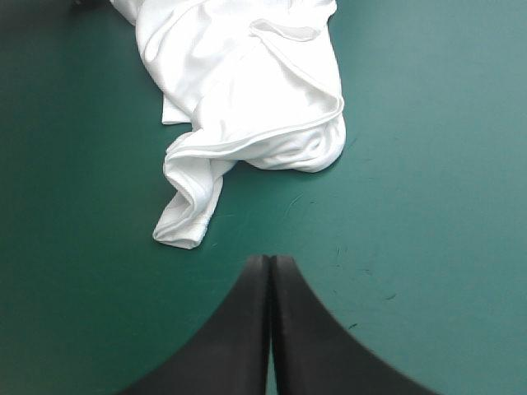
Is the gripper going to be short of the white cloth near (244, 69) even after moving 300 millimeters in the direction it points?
Yes.

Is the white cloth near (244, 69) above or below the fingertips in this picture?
Above.

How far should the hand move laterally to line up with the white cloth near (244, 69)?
Left 23 millimeters.

